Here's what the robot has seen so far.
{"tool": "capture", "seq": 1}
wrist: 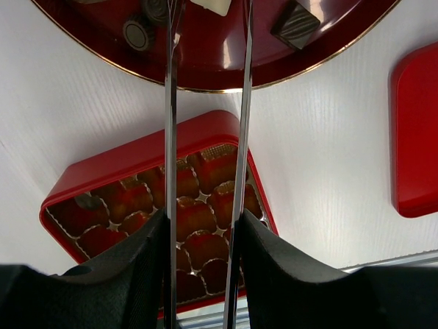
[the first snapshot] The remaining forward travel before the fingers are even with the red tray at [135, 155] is 85 millimeters.
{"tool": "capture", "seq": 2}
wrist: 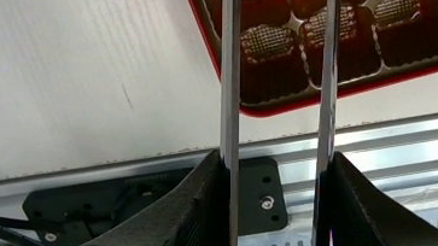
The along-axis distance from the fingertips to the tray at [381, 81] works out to 102 millimeters.
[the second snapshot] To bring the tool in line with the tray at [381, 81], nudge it right.
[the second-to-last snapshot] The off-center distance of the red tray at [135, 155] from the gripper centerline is 56 millimeters left.
